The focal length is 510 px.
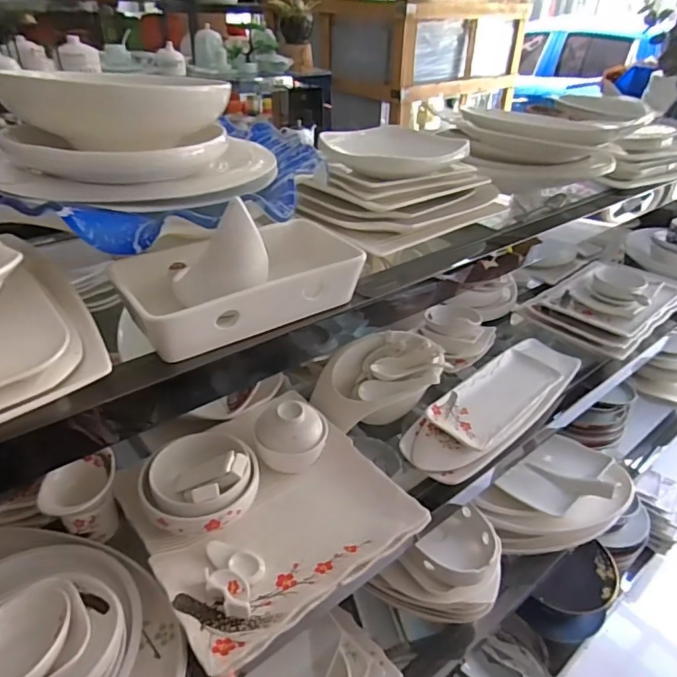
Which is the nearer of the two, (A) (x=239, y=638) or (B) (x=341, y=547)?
(A) (x=239, y=638)

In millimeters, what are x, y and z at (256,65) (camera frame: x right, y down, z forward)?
(-365, -1216, 2278)

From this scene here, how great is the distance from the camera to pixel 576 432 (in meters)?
1.370

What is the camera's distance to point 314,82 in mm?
2522

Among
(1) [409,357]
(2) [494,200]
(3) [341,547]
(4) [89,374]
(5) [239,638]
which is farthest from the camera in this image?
(1) [409,357]

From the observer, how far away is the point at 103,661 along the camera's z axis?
1.772ft

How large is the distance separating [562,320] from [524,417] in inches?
16.31

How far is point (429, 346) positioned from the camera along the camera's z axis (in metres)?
0.914

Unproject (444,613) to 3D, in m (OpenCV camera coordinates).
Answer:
(0.191, 0.496, 0.908)

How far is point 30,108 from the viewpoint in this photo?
1.762ft

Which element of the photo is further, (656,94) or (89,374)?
(656,94)

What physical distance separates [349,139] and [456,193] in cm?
18.3

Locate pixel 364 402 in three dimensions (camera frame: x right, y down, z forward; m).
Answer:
(0.044, 0.109, 0.864)

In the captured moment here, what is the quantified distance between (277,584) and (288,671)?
33.3 centimetres

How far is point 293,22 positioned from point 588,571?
8.003 feet

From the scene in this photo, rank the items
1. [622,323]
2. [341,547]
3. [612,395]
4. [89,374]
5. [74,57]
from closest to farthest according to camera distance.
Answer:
[89,374] → [341,547] → [622,323] → [612,395] → [74,57]

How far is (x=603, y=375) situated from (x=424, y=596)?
2.030 feet

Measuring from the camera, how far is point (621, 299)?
1.179 m

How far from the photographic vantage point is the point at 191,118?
23.21 inches

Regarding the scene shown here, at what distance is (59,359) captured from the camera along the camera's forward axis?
41.2cm

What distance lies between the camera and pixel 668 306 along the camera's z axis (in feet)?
4.072

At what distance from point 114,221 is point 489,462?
2.120 ft
